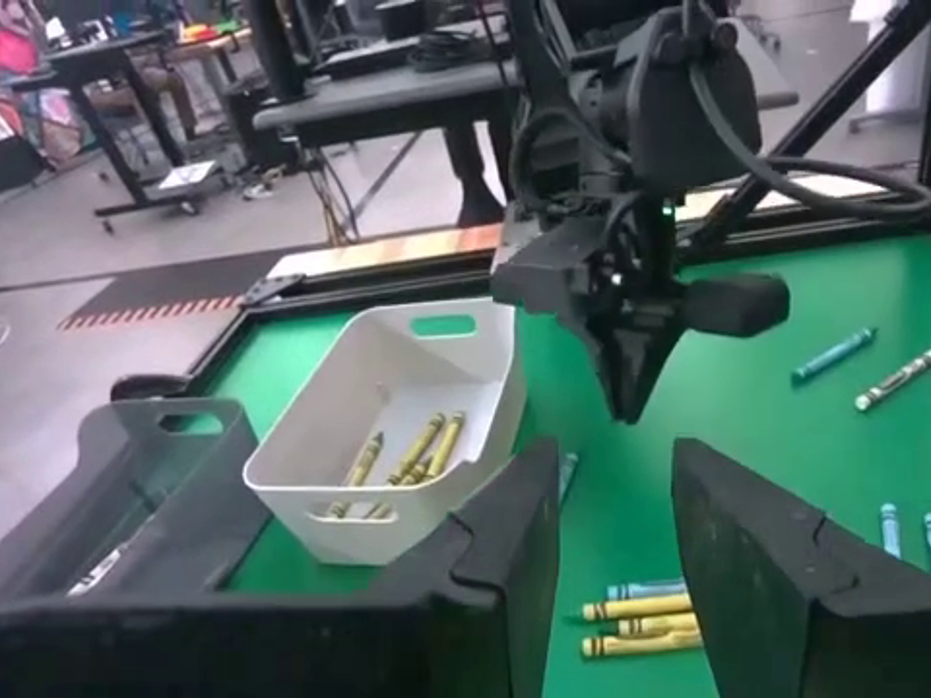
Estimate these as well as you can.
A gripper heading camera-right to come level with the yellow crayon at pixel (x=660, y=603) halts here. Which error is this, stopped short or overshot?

stopped short

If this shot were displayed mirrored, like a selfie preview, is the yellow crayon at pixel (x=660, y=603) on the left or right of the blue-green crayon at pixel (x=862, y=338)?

right

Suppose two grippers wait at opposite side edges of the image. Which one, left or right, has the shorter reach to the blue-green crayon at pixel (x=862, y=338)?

right

